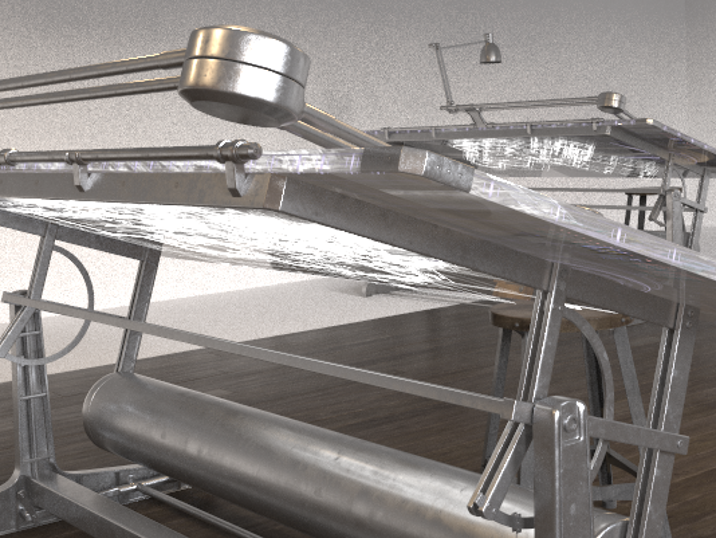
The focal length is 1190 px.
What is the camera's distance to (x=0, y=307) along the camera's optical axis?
623 centimetres

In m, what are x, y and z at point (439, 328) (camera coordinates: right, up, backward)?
(0.37, -0.27, -5.46)

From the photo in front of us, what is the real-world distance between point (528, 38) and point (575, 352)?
14.0 ft

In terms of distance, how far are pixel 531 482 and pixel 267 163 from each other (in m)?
1.41

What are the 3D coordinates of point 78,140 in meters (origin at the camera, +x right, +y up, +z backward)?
(-1.52, 0.70, -6.43)

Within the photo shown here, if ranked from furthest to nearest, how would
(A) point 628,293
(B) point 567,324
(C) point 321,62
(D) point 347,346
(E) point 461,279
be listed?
(C) point 321,62 → (D) point 347,346 → (B) point 567,324 → (E) point 461,279 → (A) point 628,293

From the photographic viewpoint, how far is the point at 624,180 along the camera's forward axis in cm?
925

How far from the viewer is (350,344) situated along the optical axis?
5158 mm

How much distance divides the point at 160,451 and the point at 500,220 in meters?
1.49

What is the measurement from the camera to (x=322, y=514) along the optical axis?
6.91 ft

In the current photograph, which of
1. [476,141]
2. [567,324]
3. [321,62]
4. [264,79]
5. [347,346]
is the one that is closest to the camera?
[264,79]

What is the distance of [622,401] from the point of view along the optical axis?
3.91m

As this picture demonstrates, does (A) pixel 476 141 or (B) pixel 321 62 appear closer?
(A) pixel 476 141

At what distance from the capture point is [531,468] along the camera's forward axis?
2.50 m

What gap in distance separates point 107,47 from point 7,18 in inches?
23.0

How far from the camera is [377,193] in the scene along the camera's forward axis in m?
1.27

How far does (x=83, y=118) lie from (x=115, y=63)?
211 inches

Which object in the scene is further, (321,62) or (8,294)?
(321,62)

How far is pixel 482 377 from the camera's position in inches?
172

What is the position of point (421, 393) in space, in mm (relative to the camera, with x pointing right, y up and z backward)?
(86, -167, -1608)

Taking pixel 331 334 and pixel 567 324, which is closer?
pixel 567 324

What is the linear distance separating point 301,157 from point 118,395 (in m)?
1.67

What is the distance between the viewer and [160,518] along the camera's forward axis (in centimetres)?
294
